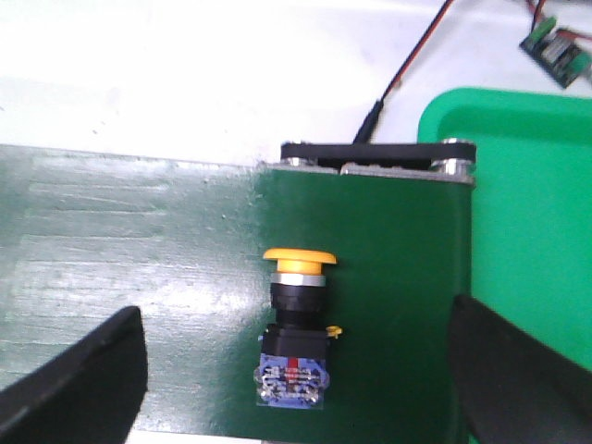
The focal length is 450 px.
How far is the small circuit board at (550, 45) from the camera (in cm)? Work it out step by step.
Real size ≈ 4.9 cm
Edge pixels: (534, 29), (580, 75)
Size in the image = sqrt((580 - 534)^2 + (75 - 29)^2) = 65 px
Depth = focal length * real size / size in the image = 450 * 4.9 / 65 = 33.9 cm
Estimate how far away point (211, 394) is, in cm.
23.9
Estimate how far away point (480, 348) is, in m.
0.098
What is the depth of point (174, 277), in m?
0.248
